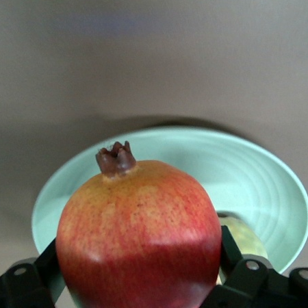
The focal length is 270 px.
[request] What is the depth gap between the gripper fingertips and the pale yellow-green peach at (244,235), along the approach direction only? No need to be exact.
[reply] 5 cm.
[request] How much approach distance remains between the fingertips and the green plate at (251,178)? No need to be exact.
[reply] 5 cm.
[request] Say whether the fruit at (137,233) is less than 9.8 cm from the pincer tips. Yes or no?
[reply] Yes.
[request] Could you tell me the side and height adjustment to line the gripper up with the dark crown at (115,158)? No need to be exact.
[reply] Left 1 cm, up 6 cm.
[request] Do I correct left or right to get aligned with the green plate at (251,178)?
[reply] Right.
[request] How far across, left or right, is the pale yellow-green peach at (244,235) from the jaws? No need to be exact.
[reply] Right 8 cm.
[request] In the wrist cam, what up/down offset separates the end effector's pointing axis from the green plate at (251,178)? No need to be exact.
[reply] Up 3 cm.
